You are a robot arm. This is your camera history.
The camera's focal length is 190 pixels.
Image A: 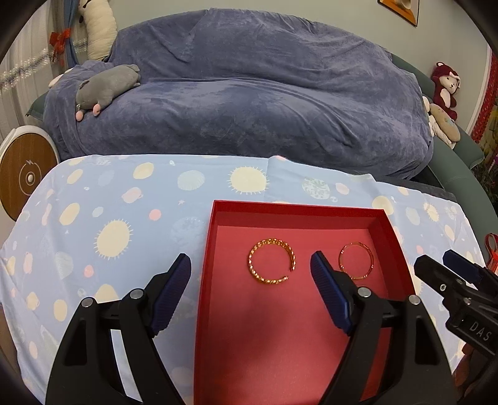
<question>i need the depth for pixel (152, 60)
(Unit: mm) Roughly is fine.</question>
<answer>865</answer>
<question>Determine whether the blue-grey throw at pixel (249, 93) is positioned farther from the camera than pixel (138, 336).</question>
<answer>yep</answer>
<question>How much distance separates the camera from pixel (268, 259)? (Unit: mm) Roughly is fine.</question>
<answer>223</answer>
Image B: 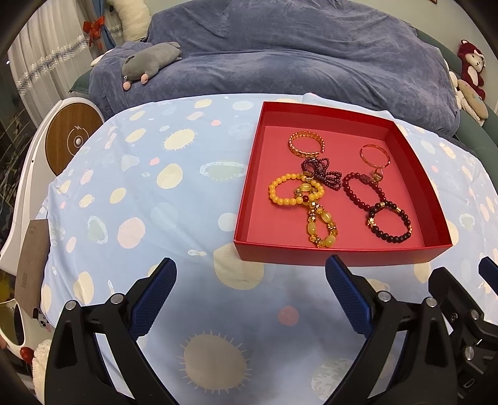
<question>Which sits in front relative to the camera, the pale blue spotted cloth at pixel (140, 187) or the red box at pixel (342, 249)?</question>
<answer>red box</answer>
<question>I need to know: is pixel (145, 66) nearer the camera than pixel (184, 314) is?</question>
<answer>nope</answer>
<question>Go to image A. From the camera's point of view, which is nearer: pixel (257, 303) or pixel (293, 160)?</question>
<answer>pixel (257, 303)</answer>
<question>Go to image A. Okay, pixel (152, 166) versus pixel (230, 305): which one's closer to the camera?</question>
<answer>pixel (230, 305)</answer>
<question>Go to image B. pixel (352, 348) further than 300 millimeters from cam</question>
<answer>nope</answer>
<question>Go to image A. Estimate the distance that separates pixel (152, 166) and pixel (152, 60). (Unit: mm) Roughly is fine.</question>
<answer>1101</answer>
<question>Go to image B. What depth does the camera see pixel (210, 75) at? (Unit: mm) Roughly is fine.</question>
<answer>727</answer>
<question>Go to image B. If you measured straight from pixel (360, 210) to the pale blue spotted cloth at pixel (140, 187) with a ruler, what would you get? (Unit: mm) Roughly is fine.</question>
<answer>308</answer>
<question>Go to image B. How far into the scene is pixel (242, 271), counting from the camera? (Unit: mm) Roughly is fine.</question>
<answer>181</answer>
